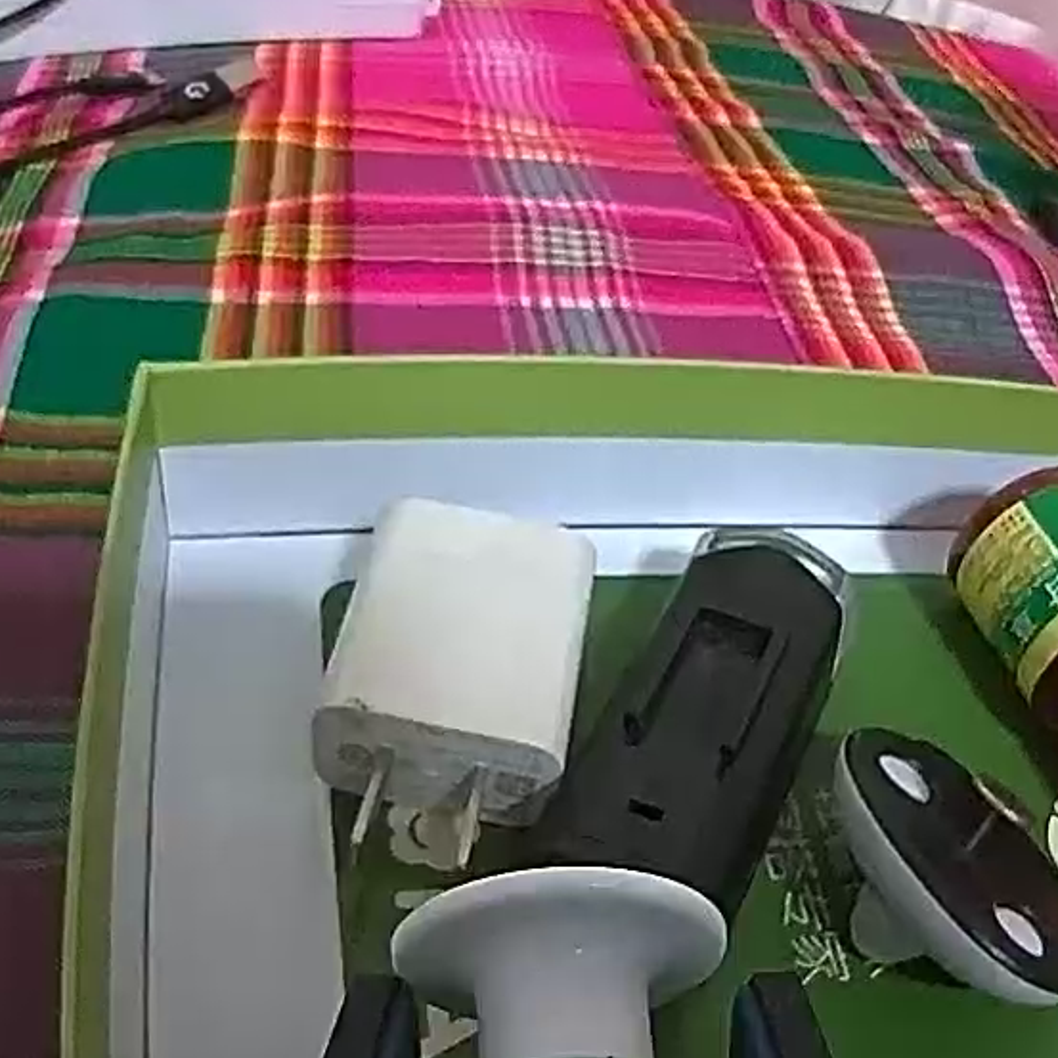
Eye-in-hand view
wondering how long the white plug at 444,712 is Measured end to end, the white plug at 444,712 is approximately 4.7 cm.
